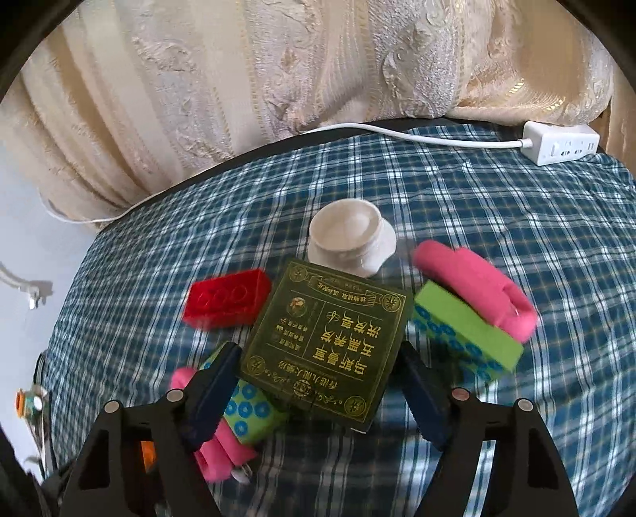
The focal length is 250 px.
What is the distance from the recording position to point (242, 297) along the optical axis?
154mm

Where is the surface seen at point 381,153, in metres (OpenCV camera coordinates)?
(0.068, -0.139, 0.238)

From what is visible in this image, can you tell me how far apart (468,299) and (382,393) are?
0.189 ft

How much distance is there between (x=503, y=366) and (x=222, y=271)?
0.212m

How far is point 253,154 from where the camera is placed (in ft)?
1.096

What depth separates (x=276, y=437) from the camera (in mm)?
117

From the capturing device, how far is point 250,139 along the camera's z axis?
322 mm

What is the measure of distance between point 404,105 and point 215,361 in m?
0.319

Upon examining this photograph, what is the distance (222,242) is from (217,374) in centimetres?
17.2

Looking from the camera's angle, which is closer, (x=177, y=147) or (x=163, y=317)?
(x=163, y=317)

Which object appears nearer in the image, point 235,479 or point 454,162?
point 235,479

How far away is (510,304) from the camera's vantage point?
0.086m

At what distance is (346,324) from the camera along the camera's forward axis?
10.3cm

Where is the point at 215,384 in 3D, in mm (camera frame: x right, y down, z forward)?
(-39, 39, 79)

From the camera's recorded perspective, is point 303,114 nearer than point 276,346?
No

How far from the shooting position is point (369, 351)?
96 mm

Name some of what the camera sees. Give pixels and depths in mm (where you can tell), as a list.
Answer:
- white cup (349, 234): 156 mm
- white power strip (560, 142)
- cream curtain (278, 70): 219 mm

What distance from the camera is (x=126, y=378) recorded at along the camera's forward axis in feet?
0.564
